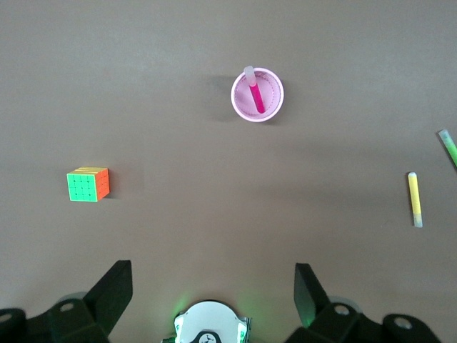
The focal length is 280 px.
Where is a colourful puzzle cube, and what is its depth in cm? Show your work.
Pixel: (88, 181)
Edge pixels: (88, 166), (88, 201)
Apparent span = 201 - 166 = 35 px
Real span: about 7.5 cm
Distance = focal length * real span / apparent span = 280 * 7.5 / 35 = 60.0 cm
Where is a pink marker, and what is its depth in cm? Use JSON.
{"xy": [250, 74], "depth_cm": 45.5}
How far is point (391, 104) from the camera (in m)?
0.561
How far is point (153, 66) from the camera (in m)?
0.555
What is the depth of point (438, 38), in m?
0.524
